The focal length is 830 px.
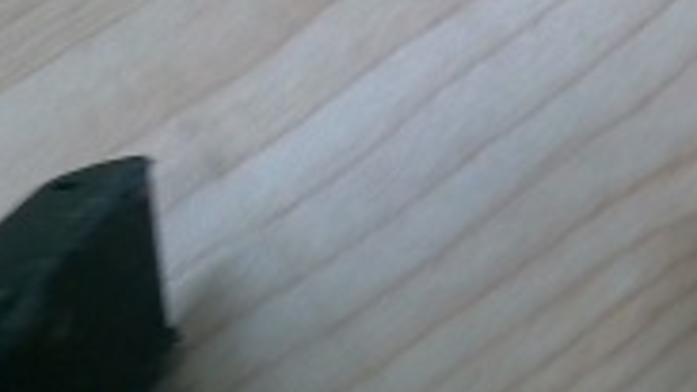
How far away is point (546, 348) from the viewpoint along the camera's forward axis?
111mm

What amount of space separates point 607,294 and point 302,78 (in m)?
0.057

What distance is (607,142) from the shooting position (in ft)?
0.398

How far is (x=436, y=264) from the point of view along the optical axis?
0.384 feet

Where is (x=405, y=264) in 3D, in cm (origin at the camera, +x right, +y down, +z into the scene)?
(0.8, 1.0, 11.7)

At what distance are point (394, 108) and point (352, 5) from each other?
2.0 centimetres

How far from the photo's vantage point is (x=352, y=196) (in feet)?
0.401

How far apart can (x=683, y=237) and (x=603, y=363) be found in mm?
22

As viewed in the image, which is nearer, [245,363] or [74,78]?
[245,363]

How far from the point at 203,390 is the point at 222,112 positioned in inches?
1.67

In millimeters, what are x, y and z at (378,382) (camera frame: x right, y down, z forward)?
(4, 25, 111)

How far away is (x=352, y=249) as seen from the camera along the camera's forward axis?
0.119 m

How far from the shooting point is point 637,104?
123mm

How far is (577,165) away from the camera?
0.120 m

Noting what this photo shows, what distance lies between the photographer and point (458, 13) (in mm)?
132

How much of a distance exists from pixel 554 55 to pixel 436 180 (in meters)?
0.028

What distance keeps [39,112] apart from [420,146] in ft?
0.194

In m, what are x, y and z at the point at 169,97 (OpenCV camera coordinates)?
(-0.027, -0.015, 0.131)

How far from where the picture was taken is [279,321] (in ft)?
0.380
